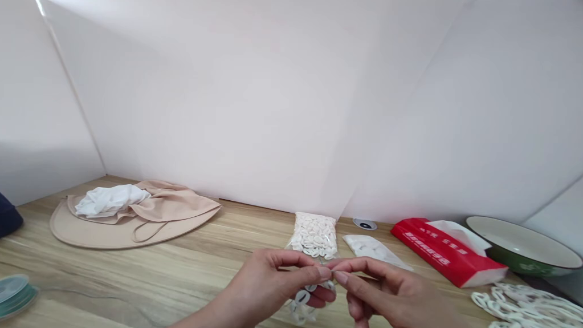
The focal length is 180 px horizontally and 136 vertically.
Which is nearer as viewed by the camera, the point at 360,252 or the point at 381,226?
the point at 360,252

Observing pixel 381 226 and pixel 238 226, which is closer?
pixel 238 226

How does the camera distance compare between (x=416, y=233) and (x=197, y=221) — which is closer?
(x=197, y=221)

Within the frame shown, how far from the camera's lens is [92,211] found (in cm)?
32.3

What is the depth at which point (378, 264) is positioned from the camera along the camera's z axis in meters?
0.213

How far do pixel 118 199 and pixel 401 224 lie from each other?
0.703 metres

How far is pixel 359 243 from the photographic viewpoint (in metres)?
0.428

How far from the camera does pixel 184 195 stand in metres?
0.442

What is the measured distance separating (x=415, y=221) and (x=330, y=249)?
24.6 centimetres

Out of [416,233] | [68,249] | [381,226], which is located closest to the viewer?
[68,249]

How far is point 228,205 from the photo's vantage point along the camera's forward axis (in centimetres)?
50.1

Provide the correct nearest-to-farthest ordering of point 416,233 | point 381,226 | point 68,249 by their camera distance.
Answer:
point 68,249 → point 416,233 → point 381,226

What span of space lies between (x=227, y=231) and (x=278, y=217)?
148 millimetres

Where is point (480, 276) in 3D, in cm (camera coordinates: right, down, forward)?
(32.0, 26.2, 38.2)

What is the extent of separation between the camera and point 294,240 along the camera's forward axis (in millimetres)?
393

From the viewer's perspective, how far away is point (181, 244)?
1.081ft

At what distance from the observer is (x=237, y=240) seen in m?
0.375

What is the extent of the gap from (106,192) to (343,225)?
2.008ft

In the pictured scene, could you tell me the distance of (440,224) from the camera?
1.532ft

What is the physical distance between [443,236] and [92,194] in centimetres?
80.7

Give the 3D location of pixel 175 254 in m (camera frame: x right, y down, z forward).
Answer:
(-0.227, 0.236, 0.306)

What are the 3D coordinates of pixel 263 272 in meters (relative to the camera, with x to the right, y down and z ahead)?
(-0.029, 0.142, 0.172)

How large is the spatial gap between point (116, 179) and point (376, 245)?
0.811 meters
